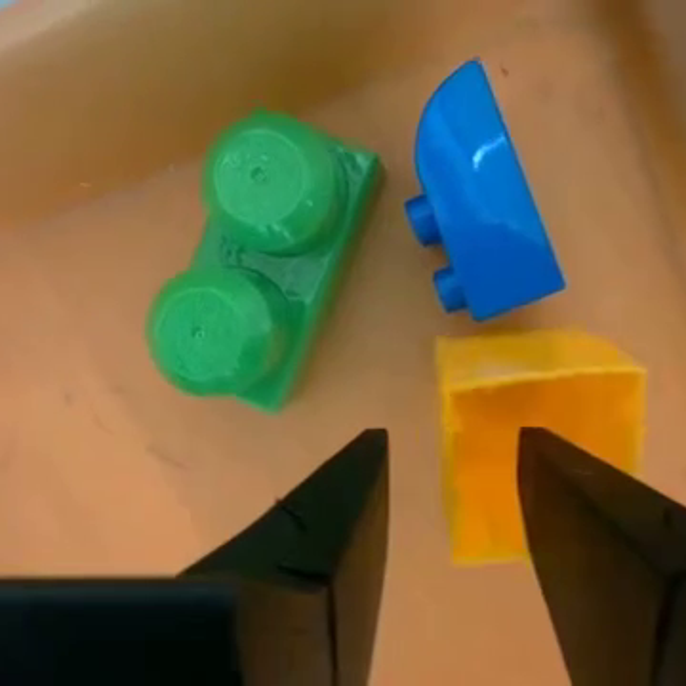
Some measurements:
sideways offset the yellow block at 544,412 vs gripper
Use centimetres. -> right: 1.8 cm
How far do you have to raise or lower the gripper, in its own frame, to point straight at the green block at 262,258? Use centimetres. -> up: 2.6 cm
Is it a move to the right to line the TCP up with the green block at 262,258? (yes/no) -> no
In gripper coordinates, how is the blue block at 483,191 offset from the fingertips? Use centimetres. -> right: 0.7 cm, then up: 4.2 cm, then forward: 2.8 cm
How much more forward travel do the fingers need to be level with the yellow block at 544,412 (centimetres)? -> 0.6 cm
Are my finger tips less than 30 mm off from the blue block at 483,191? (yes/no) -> no
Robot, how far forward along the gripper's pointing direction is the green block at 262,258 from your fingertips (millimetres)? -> 38 mm
